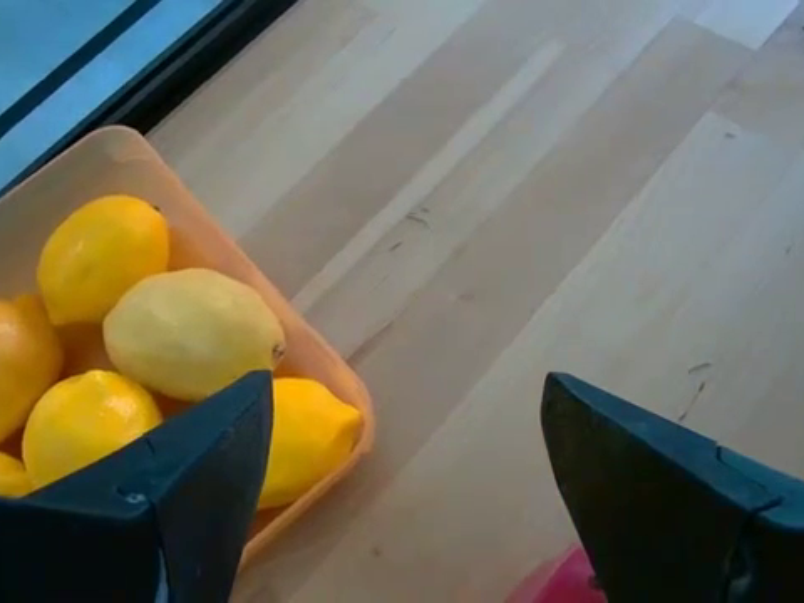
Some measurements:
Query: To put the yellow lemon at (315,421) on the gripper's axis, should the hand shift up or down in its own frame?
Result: Down
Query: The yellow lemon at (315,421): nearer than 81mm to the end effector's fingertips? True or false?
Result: False
